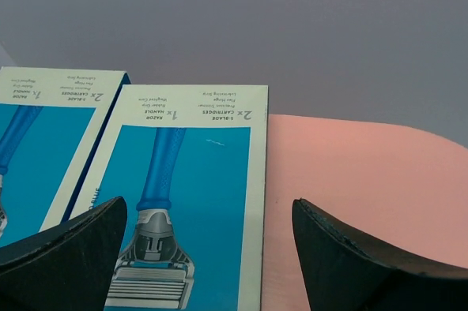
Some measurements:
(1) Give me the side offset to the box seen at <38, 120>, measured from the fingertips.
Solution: 12.5 centimeters left
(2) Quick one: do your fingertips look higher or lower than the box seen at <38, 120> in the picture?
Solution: lower
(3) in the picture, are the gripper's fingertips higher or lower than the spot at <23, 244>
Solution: higher
